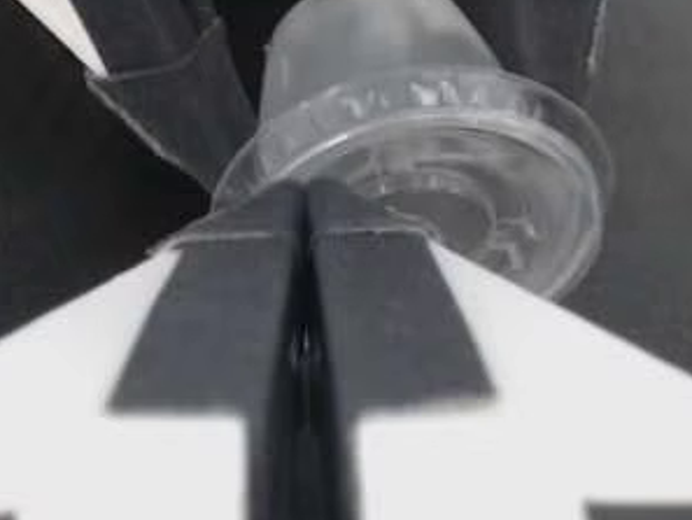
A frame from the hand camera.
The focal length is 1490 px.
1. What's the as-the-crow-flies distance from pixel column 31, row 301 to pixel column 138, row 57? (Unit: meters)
Estimated: 0.046 m.
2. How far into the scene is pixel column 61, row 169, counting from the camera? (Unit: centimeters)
Depth: 19.0 cm.
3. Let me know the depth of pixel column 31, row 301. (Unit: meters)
That's 0.184 m.
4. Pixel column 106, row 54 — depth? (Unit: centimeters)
Maybe 15.0 cm.
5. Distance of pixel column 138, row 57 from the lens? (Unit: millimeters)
About 150 mm from the camera.
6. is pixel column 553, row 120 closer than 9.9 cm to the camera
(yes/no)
no
